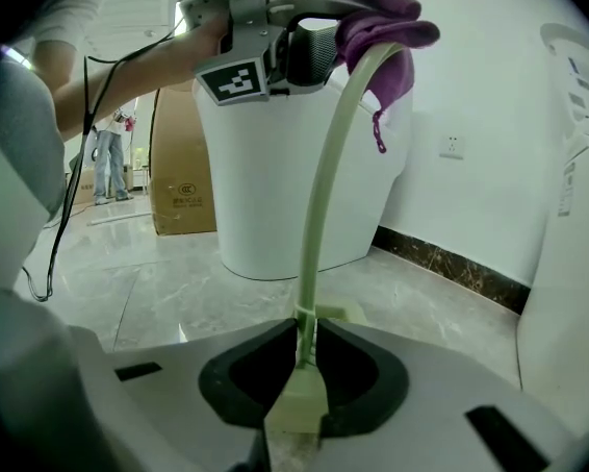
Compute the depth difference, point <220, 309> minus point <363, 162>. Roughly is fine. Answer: -10 cm
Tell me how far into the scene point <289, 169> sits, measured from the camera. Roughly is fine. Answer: 26 cm
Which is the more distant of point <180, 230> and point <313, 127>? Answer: point <180, 230>
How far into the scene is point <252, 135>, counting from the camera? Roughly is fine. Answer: 23 cm
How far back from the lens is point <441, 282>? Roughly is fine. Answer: 38 cm
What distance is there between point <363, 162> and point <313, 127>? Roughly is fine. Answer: 16 cm
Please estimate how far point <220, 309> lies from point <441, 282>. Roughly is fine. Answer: 62 cm
